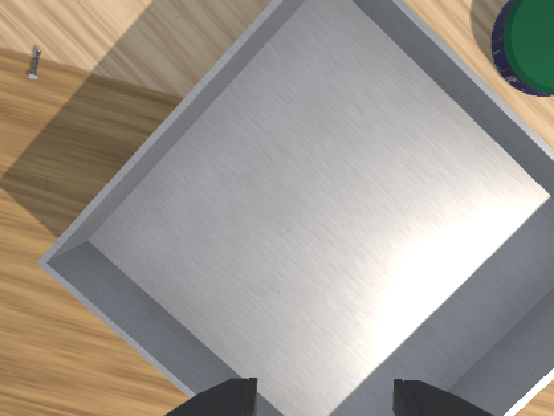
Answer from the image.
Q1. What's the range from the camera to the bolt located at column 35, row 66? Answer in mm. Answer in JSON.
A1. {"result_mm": 454}

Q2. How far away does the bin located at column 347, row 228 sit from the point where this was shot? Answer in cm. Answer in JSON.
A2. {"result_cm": 46.5}

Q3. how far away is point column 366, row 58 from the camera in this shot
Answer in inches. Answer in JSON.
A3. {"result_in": 17.6}

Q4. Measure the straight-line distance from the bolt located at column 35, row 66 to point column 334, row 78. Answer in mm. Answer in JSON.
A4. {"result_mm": 232}

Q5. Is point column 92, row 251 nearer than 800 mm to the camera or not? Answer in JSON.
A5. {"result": true}

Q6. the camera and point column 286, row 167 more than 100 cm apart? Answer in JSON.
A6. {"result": false}

